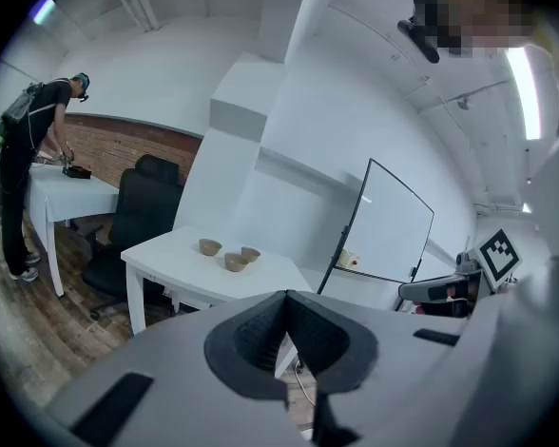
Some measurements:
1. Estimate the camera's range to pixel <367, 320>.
It's roughly 2.3 in from the lens.
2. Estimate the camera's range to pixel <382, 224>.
It's roughly 39.8 in from the lens.
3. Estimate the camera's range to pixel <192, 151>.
It's roughly 39.4 in from the lens.
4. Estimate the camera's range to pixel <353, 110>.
It's roughly 40.4 in from the lens.
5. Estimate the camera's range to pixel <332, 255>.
It's roughly 51.5 in from the lens.
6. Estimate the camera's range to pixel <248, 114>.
It's roughly 30.0 in from the lens.
